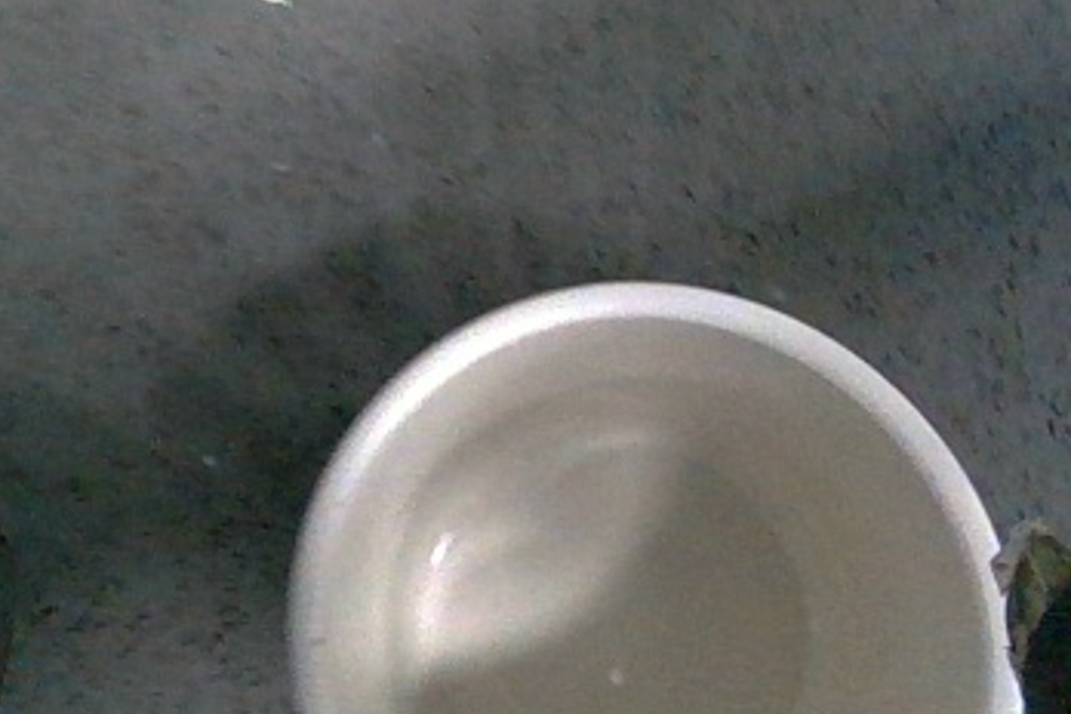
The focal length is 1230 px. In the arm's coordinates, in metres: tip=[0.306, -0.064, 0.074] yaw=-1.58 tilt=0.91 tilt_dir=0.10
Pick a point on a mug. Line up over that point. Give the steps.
Mug: pixel (660, 690)
Where the gripper would land: (526, 692)
Offset right in the picture ≈ 0.025 m
Offset up in the picture ≈ 0.000 m
Picture right, in the arm's axes = (cos(yaw), sin(yaw)) = (cos(-1.58), sin(-1.58)) = (-0.009, -1.000)
Picture up, in the arm's axes = (-sin(yaw), cos(yaw)) = (1.000, -0.009)
Move = offset right × picture right + offset up × picture up = 0.025 × (-0.009, -1.000) + 0.000 × (1.000, -0.009) = (0.000, -0.025) m
New position = tip + move = (0.306, -0.064) + (0.000, -0.025) = (0.306, -0.089) m
Distance to move = √(0.000² + (-0.025)²) = 0.025 m
Lined up before the move (within 0.02 m)? 0.025 ≥ 0.02, so no
